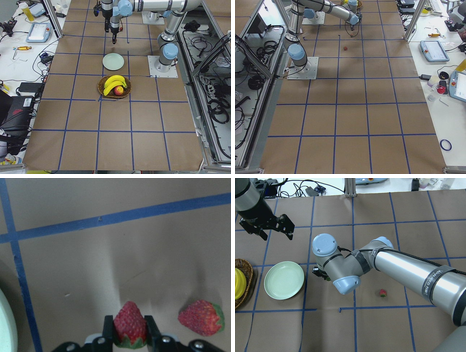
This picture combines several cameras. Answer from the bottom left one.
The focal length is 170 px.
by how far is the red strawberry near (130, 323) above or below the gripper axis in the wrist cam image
1.1 centimetres up
